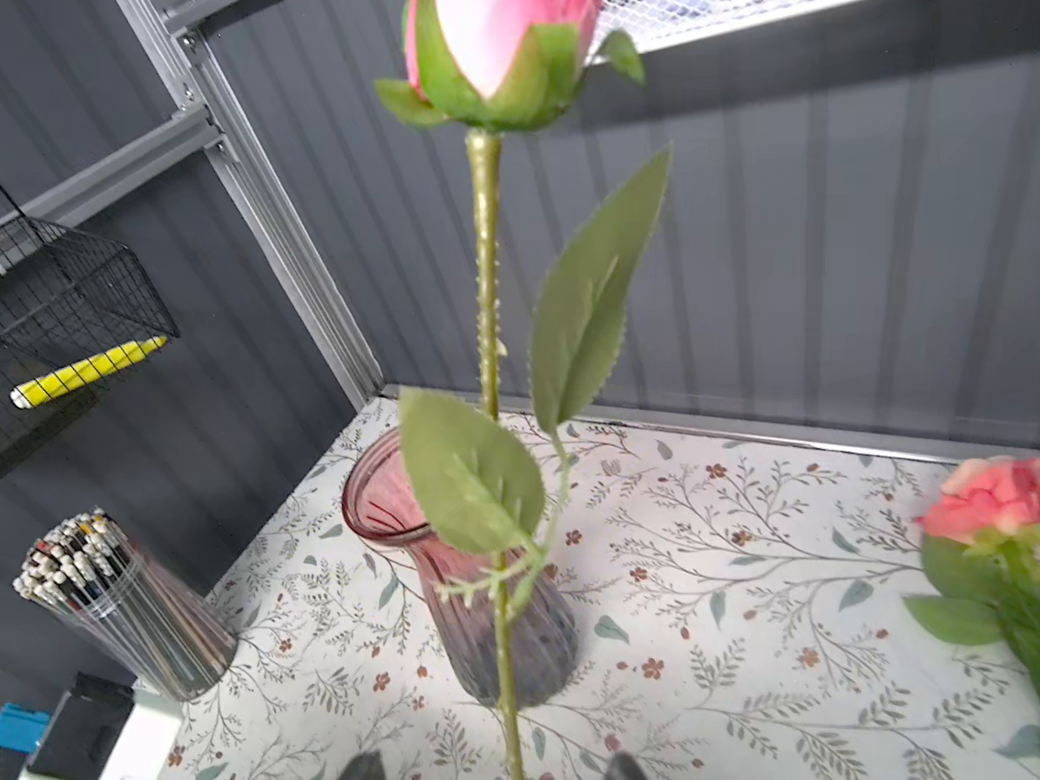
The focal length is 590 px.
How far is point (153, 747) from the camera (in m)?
0.236
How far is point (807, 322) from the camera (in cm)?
49.9
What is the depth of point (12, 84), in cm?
53.9
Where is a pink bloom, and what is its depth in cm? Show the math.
Pixel: (996, 492)
Opposite edges: (980, 459), (992, 529)
Size in the image = sqrt((992 - 980)^2 + (529 - 459)^2) = 71 px
Real size ≈ 4.7 cm
Depth = focal length * real size / size in the image = 590 * 4.7 / 71 = 39.1 cm
